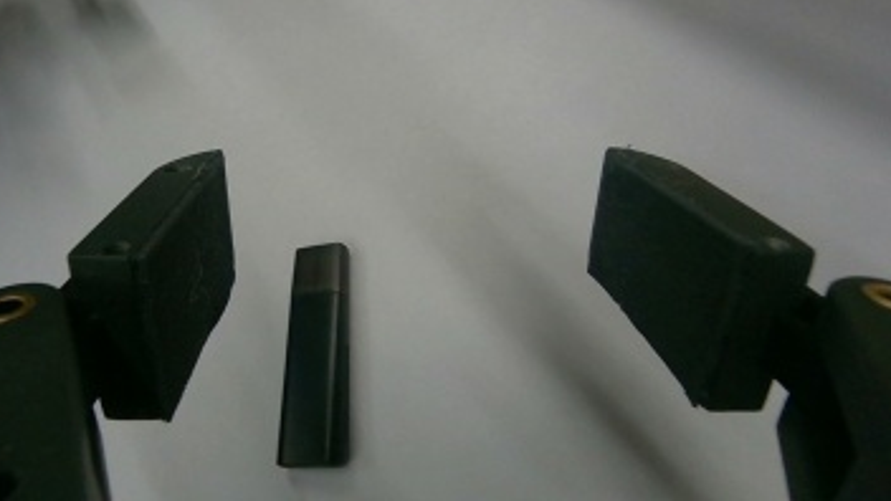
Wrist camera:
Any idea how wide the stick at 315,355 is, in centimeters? 1.7 centimeters
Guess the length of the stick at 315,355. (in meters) 0.059 meters
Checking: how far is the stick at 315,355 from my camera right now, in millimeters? 147 millimeters
